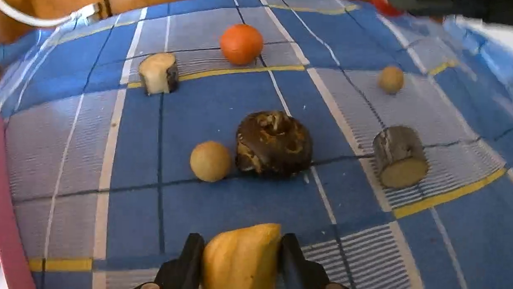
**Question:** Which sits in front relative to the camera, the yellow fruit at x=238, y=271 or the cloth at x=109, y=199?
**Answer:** It looks like the yellow fruit is nearer.

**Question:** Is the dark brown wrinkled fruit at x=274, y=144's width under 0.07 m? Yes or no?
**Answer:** yes

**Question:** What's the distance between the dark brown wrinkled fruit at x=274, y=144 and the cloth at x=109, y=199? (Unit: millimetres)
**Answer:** It's about 102 mm.

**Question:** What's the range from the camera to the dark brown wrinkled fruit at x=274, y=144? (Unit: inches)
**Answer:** 5.5 in, roughly.

